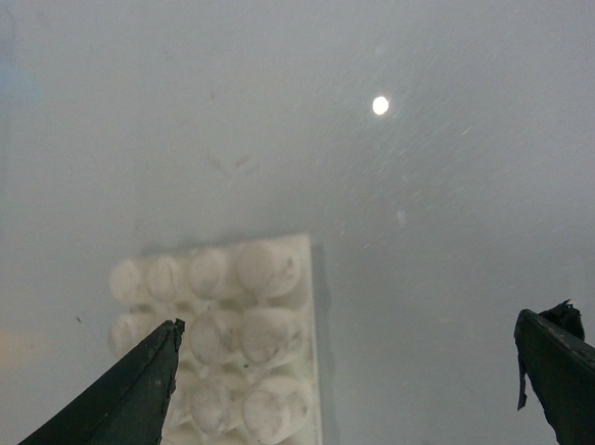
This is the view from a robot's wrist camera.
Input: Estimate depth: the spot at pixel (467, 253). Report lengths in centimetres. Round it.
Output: 18cm.
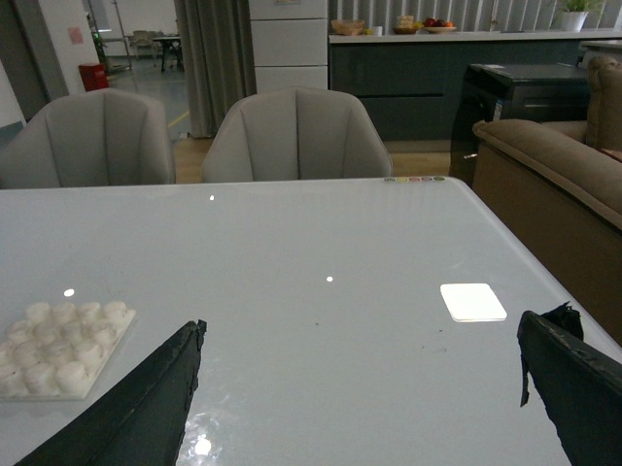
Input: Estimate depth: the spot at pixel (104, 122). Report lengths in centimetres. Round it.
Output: 99cm.
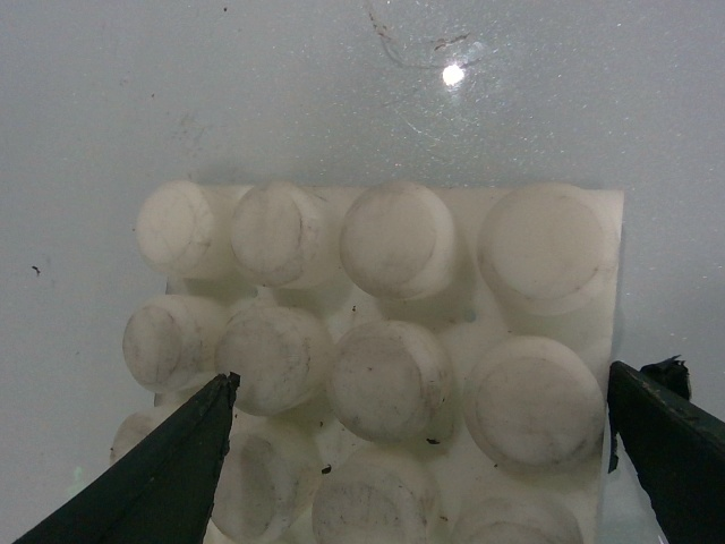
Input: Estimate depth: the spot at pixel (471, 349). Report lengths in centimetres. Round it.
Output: 10cm.
